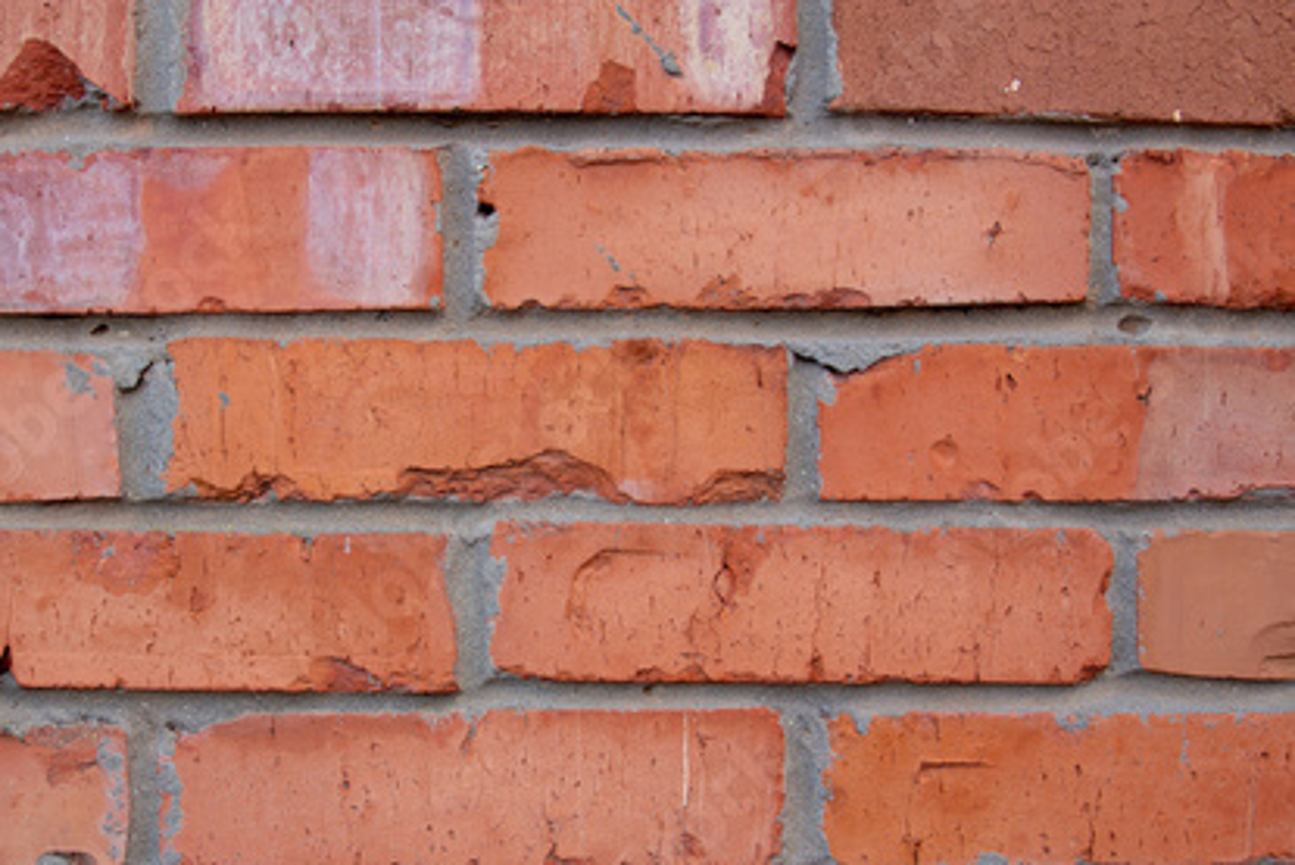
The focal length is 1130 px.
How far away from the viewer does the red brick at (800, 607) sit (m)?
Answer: 0.459 meters
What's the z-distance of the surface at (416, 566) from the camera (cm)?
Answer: 46.0 centimeters
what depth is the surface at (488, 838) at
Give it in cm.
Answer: 46.5 centimeters
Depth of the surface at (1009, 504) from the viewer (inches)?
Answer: 18.2 inches
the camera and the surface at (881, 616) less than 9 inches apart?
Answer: no
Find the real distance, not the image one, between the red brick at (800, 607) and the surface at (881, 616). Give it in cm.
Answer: 3.3 centimeters
